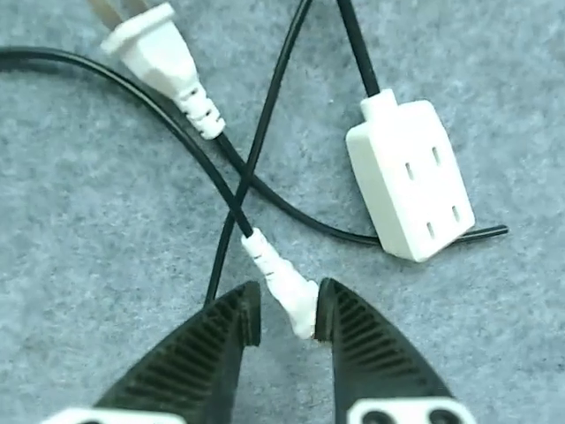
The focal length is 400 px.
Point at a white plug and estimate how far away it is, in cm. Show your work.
Location: (407, 172)
Opposite edges: (380, 93), (434, 254)
Span in the image = √((434 − 380)² + (254 − 93)²) = 170 px
True span ≈ 5.9 cm
Distance = focal length × true span / span in the image = 400 × 5.9 / 170 = 13.9 cm
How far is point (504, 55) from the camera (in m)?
0.156
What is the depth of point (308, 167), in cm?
14.6
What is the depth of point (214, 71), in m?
0.131
